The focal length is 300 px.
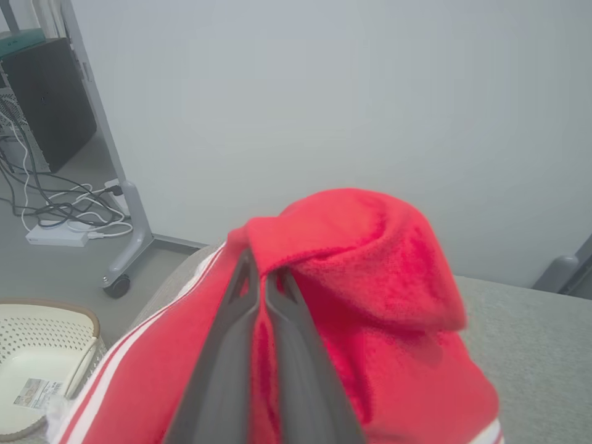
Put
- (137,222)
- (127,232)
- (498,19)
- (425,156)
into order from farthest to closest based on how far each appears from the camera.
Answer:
(127,232)
(137,222)
(425,156)
(498,19)

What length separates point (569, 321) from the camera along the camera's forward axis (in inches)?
12.40

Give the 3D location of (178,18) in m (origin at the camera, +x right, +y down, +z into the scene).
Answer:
(-0.197, -0.345, 0.483)

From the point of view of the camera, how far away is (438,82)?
0.471m

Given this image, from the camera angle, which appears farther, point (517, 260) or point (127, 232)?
point (127, 232)

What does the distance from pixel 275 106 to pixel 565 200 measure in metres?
0.516

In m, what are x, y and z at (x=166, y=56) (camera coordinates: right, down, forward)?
(-0.235, -0.303, 0.525)

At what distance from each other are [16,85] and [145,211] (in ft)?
2.449

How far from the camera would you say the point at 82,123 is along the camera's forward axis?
1330 millimetres

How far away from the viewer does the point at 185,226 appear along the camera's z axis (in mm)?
797

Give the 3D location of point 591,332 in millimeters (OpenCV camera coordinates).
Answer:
(281, 105, 305)

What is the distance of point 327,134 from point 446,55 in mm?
210

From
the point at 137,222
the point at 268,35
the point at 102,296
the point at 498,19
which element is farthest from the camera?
the point at 137,222

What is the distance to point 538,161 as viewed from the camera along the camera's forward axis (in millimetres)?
507

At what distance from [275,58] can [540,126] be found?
42.0 cm

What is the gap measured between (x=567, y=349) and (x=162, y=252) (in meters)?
0.822

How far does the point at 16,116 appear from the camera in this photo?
100.8cm

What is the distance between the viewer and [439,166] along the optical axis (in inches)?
21.56

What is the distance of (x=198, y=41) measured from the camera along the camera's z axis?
1.639 ft

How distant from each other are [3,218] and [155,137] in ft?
2.486

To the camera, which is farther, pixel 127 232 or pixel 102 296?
pixel 127 232

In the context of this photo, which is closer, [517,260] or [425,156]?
[425,156]

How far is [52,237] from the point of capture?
83.4 centimetres
